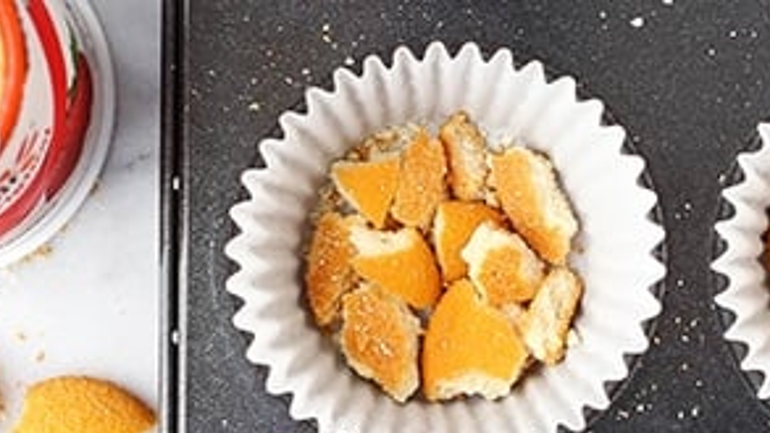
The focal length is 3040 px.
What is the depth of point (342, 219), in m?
0.509
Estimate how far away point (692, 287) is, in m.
0.493
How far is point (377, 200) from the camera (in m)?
0.506
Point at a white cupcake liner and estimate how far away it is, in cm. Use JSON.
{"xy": [595, 255], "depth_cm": 50.7}
